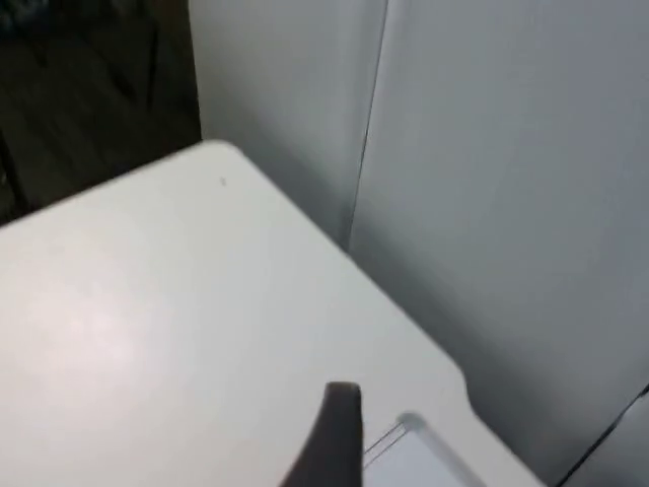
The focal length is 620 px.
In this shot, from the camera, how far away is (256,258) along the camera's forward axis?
0.780 m

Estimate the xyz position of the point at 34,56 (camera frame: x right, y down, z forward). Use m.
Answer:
(-1.083, -0.770, 2.344)

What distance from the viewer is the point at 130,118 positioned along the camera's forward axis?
7.103 feet

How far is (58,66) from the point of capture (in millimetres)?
2316

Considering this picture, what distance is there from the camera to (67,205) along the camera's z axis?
0.804m

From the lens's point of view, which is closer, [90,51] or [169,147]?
[169,147]

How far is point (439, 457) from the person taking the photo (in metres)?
0.631

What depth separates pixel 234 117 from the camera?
3.217 feet

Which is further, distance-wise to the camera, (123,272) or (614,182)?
(123,272)

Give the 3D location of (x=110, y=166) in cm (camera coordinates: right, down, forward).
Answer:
(-68.6, -30.4, 200.1)

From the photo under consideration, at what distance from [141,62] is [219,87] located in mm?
1579

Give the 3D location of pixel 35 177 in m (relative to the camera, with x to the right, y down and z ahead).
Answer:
(-0.894, -0.262, 1.941)

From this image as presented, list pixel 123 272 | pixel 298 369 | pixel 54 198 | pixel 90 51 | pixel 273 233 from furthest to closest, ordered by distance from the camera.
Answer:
pixel 90 51 > pixel 54 198 > pixel 273 233 > pixel 123 272 > pixel 298 369

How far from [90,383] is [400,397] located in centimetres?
32.7

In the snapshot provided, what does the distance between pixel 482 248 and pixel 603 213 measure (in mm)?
156

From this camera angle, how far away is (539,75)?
50.0 centimetres

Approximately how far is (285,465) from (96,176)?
1587mm

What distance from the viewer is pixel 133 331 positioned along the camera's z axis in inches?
27.27

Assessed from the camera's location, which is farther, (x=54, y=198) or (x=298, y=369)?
(x=54, y=198)

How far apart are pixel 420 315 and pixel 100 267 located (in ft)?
1.318

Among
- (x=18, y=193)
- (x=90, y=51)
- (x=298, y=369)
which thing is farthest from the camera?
(x=90, y=51)

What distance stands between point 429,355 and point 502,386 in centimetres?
9.5

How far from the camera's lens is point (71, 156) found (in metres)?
2.015
